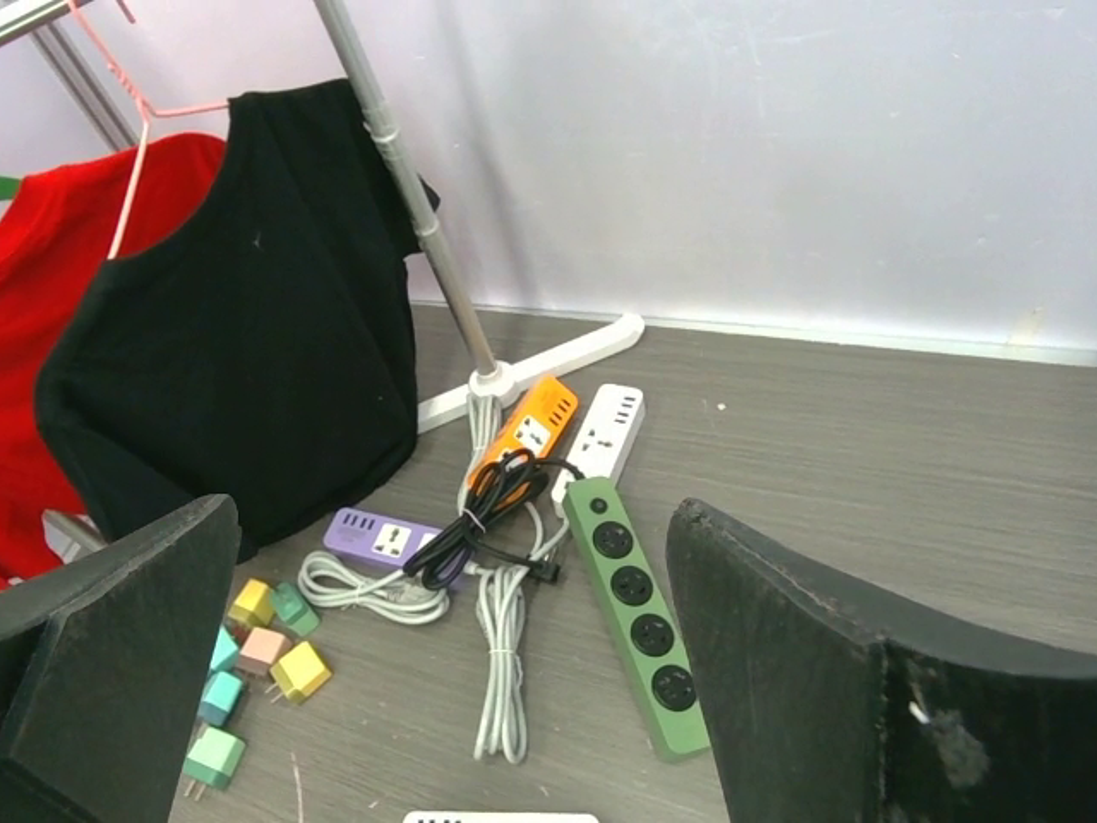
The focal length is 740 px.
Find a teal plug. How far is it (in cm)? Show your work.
Location: (297, 616)
Opposite edges: (274, 588), (311, 631)
Size in the image = sqrt((311 - 274)^2 + (631 - 588)^2) = 57 px
Real size ≈ 5.7 cm
Depth = focal length * real size / size in the image = 740 * 5.7 / 57 = 74.0 cm
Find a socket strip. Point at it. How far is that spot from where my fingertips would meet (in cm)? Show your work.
Where the fingertips would meet: pixel (447, 511), depth ≈ 14.9 cm
Socket strip: pixel (629, 599), depth ≈ 63.3 cm
Ahead = object depth - fingertip depth = 63.3 - 14.9 = 48.4 cm
Right of the fingertips ≈ 14.6 cm
Down from the fingertips ≈ 13.4 cm
Distance = sqrt(ahead^2 + right^2 + down^2) = sqrt(48.4^2 + 14.6^2 + 13.4^2) = 52.3 cm
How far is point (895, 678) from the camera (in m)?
0.070
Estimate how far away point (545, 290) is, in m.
0.932
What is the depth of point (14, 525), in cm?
70.6
